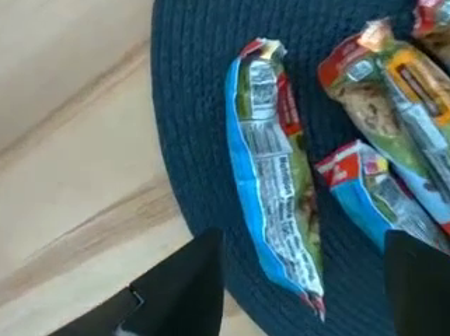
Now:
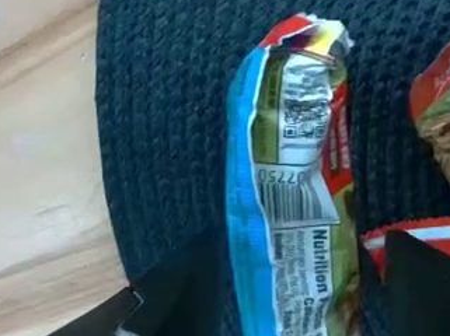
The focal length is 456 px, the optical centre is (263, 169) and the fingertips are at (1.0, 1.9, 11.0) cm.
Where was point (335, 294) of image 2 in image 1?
[297, 195]
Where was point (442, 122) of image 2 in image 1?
[339, 88]
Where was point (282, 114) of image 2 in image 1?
[251, 92]
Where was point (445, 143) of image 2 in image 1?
[343, 100]
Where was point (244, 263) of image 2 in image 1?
[241, 179]
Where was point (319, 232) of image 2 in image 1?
[282, 158]
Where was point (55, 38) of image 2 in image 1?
[129, 64]
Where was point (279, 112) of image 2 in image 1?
[250, 91]
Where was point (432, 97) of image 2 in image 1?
[335, 75]
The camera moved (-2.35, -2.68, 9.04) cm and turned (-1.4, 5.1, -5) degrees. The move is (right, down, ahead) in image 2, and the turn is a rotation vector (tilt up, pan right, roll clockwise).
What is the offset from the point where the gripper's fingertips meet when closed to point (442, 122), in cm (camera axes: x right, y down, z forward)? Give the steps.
Match in image 1: (339, 88)
Lens distortion: small
Corrected for the turn = (339, 88) rotated by (1.4, -5.1, 5) degrees = (305, 83)
Disparity in x = 305 - 442 = -137 px
Pixels from centre = 305 - 263 = 42 px
Depth = (focal length * move right - pixels from centre * move ahead) / disparity = (456 * (-2.35) - 42 * 9.04) / (-137) = (-1071.6 - 379.68) / (-137) = -1451.28 / (-137) = 10.6 cm
Right of the camera = (x - centre x) * depth / focal length = (442 - 263) * 10.6 / 456 = 4.2 cm
Down from the camera = (y - centre y) * depth / focal length = (122 - 169) * 10.6 / 456 = -1.1 cm
Offset = (right, down, depth) - fingertips = (4.2, -1.1, 10.6) - (1.0, 1.9, 11.0) = (3.2, -3.0, -0.4) cm
Would closing now pinch that exact spot? no
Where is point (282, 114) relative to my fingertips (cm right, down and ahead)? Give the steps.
Match in image 1: (251, 92)
Lens distortion: small
Corrected for the turn = (251, 92) rotated by (1.4, -5.1, 5) degrees = (217, 77)
Disparity in x = 217 - 282 = -65 px
Pixels from centre = 217 - 263 = -46 px
Depth = (focal length * move right - pixels from centre * move ahead) / disparity = (456 * (-2.35) - (-46) * 9.04) / (-65) = (-1071.6 - (-415.84)) / (-65) = -655.76 / (-65) = 10.1 cm
Right of the camera = (x - centre x) * depth / focal length = (282 - 263) * 10.1 / 456 = 0.4 cm
Down from the camera = (y - centre y) * depth / focal length = (114 - 169) * 10.1 / 456 = -1.2 cm
Offset = (right, down, depth) - fingertips = (0.4, -1.2, 10.1) - (1.0, 1.9, 11.0) = (-0.6, -3.1, -0.9) cm
Would closing now pinch that exact spot? no
